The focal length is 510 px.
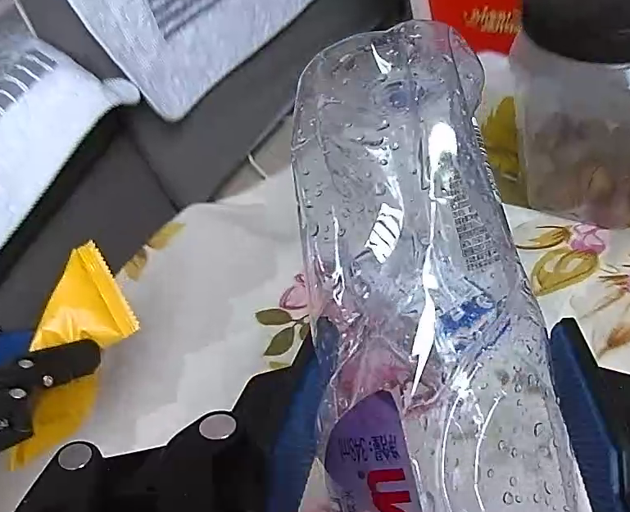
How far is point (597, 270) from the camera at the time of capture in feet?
0.946

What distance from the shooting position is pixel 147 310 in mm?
409

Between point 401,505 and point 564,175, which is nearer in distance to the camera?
point 401,505

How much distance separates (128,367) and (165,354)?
0.038 m

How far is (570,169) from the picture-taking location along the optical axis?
29.2 centimetres

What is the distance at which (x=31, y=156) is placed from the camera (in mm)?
532

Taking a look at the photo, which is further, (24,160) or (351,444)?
(24,160)

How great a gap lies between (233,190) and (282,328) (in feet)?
1.878

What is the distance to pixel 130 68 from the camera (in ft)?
2.071

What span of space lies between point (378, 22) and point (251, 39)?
0.427m

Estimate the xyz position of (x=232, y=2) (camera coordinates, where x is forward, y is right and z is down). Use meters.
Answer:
(0.732, -0.152, -0.393)

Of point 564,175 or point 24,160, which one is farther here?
point 24,160

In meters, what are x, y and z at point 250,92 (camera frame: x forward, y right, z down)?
(0.850, -0.122, -0.280)

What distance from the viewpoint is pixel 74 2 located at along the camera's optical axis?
21.02 inches

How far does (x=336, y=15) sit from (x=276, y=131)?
273 millimetres

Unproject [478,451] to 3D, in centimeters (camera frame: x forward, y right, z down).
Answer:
(8.4, 2.8, 3.6)

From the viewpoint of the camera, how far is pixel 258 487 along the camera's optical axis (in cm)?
7.5

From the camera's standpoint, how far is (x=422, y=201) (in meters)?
0.111

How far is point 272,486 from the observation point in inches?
2.97

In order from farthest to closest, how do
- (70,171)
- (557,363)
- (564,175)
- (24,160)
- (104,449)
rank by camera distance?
(70,171)
(24,160)
(104,449)
(564,175)
(557,363)

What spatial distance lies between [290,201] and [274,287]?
111 millimetres

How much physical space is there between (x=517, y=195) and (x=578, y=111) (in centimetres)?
10.8

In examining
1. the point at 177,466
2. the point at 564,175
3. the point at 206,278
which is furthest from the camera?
the point at 206,278
